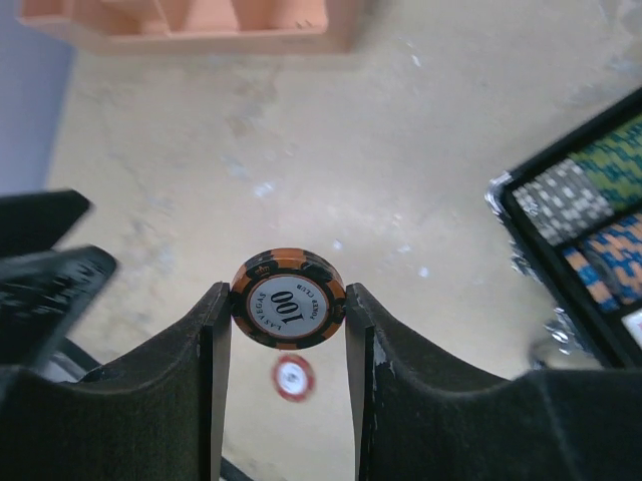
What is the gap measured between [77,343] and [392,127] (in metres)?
0.432

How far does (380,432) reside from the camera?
8.1 centimetres

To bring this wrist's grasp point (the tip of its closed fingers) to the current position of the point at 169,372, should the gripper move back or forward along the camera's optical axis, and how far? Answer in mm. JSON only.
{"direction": "back", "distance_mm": 76}

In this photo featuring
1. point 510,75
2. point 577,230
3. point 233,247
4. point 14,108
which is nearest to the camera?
point 577,230

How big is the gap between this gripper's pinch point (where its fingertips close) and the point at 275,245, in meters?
0.231

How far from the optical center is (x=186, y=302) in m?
0.422

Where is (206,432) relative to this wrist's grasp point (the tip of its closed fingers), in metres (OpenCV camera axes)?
(-0.013, 0.021, -0.063)

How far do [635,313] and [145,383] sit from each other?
26.8 cm

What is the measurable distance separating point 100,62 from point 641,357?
563mm

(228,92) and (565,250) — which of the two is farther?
(228,92)

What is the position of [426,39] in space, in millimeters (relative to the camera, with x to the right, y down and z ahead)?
(77, -147, 325)

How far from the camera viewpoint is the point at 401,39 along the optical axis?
333mm

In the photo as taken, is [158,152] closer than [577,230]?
No

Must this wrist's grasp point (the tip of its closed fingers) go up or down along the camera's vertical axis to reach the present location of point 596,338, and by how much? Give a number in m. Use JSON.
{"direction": "down", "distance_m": 0.036}

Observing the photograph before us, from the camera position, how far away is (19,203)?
0.602 feet

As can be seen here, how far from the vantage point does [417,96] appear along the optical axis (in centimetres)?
32.7

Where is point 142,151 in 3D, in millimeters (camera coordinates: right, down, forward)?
(-190, -95, 454)

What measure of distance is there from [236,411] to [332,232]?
7.40 inches

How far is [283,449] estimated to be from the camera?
1.211 ft

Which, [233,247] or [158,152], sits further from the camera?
[158,152]

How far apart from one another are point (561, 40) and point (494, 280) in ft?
0.523

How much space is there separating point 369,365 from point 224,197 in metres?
0.335

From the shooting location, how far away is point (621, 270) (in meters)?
0.231

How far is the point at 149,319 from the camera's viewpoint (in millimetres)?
443

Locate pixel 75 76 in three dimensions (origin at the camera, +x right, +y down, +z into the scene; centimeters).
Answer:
(-29.8, -19.9, 51.1)

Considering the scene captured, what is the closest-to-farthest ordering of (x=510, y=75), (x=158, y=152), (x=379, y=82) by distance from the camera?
1. (x=510, y=75)
2. (x=379, y=82)
3. (x=158, y=152)

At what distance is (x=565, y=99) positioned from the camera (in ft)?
0.936
